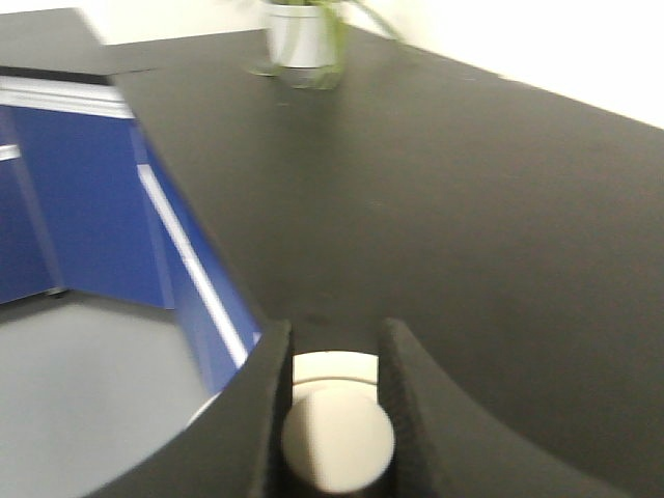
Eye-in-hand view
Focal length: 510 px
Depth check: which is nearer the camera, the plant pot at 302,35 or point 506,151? Point 506,151
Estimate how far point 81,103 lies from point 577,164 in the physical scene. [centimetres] 108.0 cm
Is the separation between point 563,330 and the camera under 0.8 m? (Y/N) Y
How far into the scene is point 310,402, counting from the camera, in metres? 0.102 m
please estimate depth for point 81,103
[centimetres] 122.2 cm
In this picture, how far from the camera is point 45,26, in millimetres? 1575 mm
